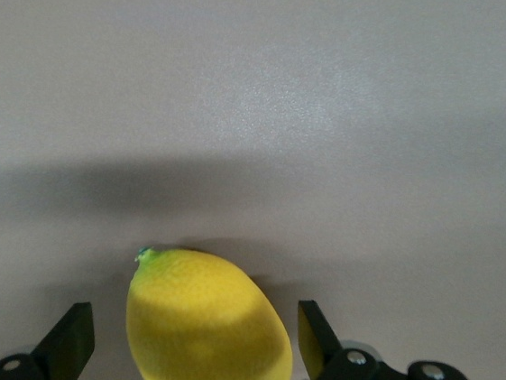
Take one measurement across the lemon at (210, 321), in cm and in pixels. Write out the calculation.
True span: about 7.0 cm
Endpoints: (126, 321), (280, 321)
Apparent span = 280 - 126 = 154 px
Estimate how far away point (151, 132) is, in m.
0.19
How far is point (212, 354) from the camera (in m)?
0.14
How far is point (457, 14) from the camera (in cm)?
17.9
